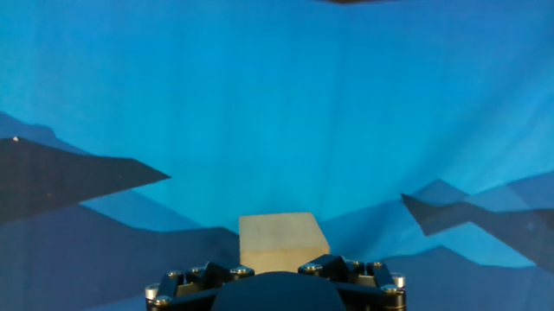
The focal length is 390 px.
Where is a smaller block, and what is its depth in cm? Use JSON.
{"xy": [283, 241], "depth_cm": 23.1}
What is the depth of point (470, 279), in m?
0.34
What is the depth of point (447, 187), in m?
0.32
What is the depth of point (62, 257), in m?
0.30
